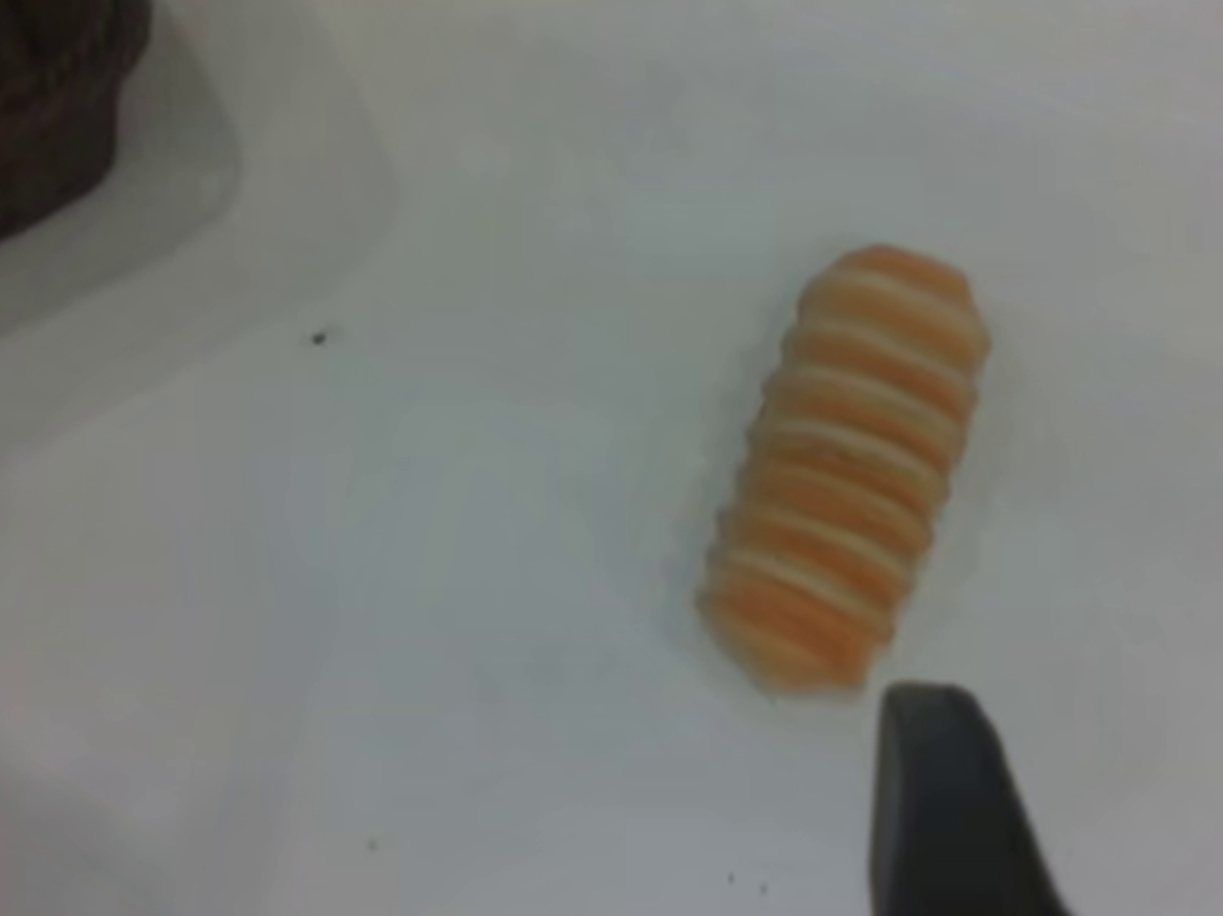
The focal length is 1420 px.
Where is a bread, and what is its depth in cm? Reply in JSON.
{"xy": [849, 472], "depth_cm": 41.9}
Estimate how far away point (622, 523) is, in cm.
46.2
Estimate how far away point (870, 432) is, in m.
0.425
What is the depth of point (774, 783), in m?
0.426
